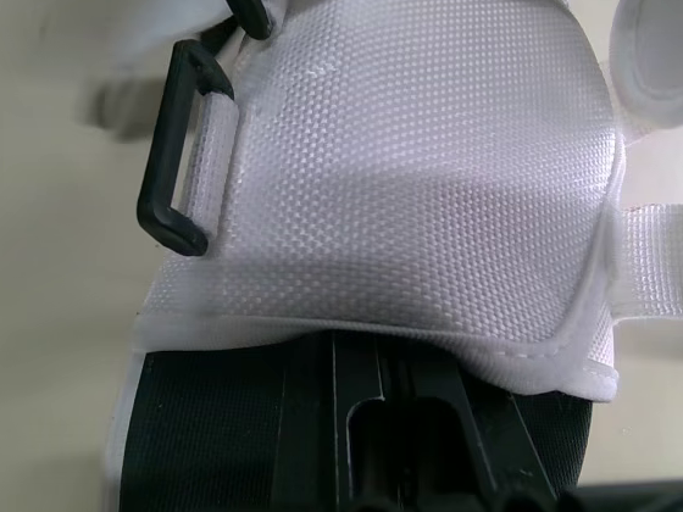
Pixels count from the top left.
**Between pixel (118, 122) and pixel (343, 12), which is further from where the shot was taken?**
pixel (118, 122)

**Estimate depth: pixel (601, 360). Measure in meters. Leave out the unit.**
0.087

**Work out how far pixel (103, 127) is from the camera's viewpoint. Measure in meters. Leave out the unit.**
0.167

